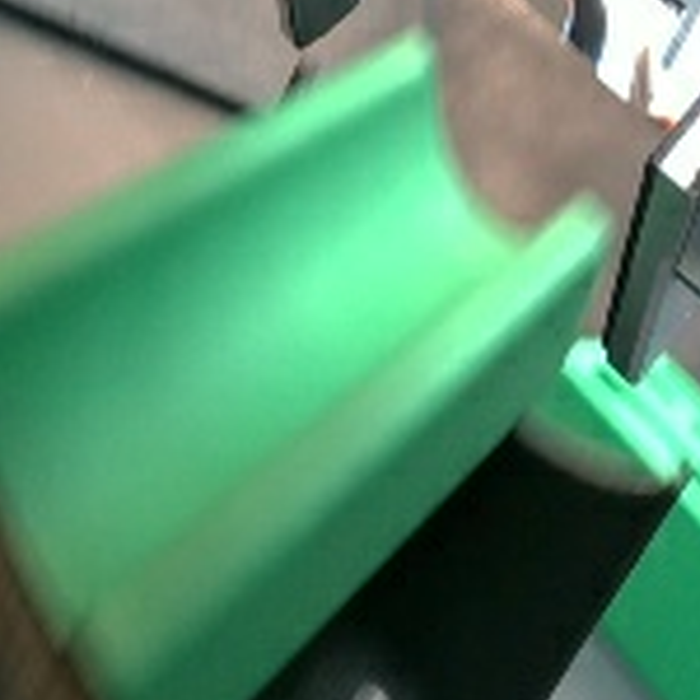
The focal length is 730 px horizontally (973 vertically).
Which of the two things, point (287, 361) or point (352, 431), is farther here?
point (287, 361)

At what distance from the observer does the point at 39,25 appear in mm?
325

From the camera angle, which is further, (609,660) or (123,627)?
(609,660)

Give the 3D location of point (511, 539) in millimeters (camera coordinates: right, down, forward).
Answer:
(34, 30, 154)

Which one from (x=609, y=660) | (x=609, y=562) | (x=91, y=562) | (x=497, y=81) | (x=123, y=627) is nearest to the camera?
(x=123, y=627)

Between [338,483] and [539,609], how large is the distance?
0.068 meters

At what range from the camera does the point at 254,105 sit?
429 mm

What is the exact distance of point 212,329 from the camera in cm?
13.3

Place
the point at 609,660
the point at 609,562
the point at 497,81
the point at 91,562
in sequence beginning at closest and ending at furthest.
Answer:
1. the point at 91,562
2. the point at 609,562
3. the point at 609,660
4. the point at 497,81

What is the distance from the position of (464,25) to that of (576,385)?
44.4 centimetres

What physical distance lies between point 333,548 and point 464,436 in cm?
3.0

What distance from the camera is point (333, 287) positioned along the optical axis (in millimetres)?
143

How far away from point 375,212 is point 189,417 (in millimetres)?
50

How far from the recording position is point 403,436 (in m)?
0.110

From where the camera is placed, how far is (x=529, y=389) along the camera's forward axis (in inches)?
5.58

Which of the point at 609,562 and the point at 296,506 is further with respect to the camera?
the point at 609,562

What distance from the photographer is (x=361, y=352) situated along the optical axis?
13.8cm

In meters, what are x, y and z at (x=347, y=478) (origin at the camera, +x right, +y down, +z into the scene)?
(0.000, 0.013, 0.104)

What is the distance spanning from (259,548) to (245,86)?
356 mm

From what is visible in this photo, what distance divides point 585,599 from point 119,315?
0.320ft

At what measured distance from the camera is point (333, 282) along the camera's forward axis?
0.144 m

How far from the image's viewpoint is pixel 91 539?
11.7 centimetres

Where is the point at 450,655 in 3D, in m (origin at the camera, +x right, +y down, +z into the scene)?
(0.022, 0.050, 0.161)
